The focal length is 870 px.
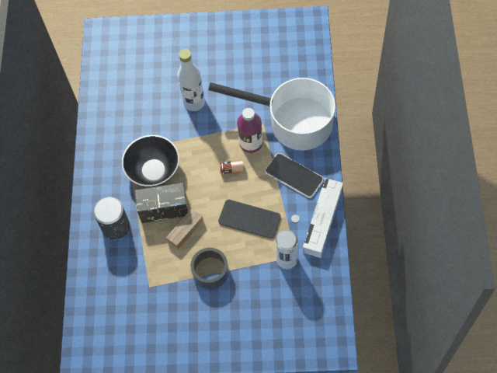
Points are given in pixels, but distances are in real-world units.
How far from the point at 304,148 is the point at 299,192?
12.9 cm

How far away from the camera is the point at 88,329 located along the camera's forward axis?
7.009 ft

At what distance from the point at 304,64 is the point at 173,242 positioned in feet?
2.13

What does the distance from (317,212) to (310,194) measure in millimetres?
72

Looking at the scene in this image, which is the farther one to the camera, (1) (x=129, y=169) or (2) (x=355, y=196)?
(2) (x=355, y=196)

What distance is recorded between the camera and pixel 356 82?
3.17 m

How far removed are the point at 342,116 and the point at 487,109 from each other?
20.16 inches

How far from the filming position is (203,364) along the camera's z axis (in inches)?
82.13

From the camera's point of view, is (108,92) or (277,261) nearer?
(277,261)

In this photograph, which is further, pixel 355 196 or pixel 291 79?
pixel 355 196

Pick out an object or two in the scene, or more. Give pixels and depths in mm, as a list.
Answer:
- bottle (249, 131): 2231 mm

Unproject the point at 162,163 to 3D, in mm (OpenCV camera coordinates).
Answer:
(-229, -61, 2324)

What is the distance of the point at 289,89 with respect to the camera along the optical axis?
2346mm

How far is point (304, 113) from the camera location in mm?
2371

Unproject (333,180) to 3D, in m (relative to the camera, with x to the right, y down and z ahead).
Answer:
(0.219, -0.015, 2.241)

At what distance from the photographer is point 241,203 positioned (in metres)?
2.26

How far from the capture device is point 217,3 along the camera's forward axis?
131.90 inches

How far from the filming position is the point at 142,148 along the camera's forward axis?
232.3cm
